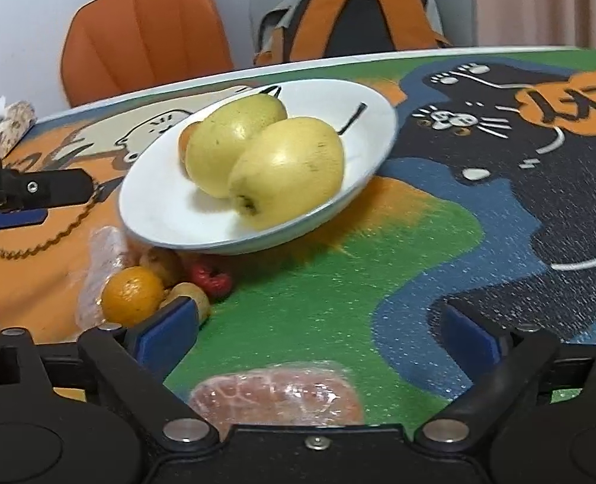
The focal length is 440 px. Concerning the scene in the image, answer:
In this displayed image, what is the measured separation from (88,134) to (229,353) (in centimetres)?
46.2

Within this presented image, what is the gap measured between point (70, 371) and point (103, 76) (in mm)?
1191

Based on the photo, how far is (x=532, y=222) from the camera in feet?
0.752

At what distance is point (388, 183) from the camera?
0.293 meters

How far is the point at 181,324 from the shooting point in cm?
12.1

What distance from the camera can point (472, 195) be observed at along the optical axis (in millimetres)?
262

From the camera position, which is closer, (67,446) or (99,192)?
(67,446)

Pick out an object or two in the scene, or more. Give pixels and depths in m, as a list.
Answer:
- cartoon table mat [570,192]: 0.236 m
- brown kiwi-like fruit [163,264]: 0.261 m
- wrapped pink pack [275,395]: 0.174 m
- red fruit [210,276]: 0.246 m
- white plate [163,214]: 0.304 m

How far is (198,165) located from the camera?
0.964 ft

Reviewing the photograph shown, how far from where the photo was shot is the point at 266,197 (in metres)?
0.241

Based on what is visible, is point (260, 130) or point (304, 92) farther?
point (304, 92)

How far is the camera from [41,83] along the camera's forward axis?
0.967m

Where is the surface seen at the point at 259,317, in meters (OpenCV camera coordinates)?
(-0.021, 0.041, 0.239)

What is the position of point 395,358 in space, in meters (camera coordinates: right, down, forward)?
(0.044, 0.055, 0.197)

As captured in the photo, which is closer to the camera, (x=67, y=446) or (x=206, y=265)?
(x=67, y=446)

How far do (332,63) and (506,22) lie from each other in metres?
1.154

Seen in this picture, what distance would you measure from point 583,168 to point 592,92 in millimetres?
120

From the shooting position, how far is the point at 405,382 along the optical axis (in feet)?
0.611
